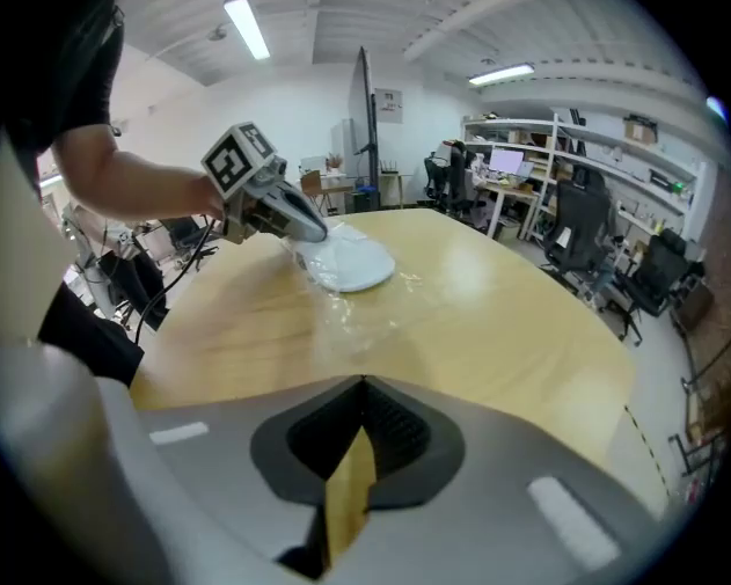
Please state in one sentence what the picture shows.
A person uses a hand-held gripper device on a white item with clear plastic on a light wooden table in a workshop-like office.
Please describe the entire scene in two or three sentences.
The photo shows a bright indoor workspace, seen through a wide-angle lens, with a large wooden-topped table in the middle and a grey and black gripper in the foreground. A person in dark clothing on the left holds a similar device bearing a black-and-white square marker over a white item and clear plastic on the table. Behind them are office chairs, desks with a lit monitor, and white shelving holding assorted items.
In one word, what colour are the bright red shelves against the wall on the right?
White
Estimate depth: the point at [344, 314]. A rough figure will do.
179 millimeters from the camera.
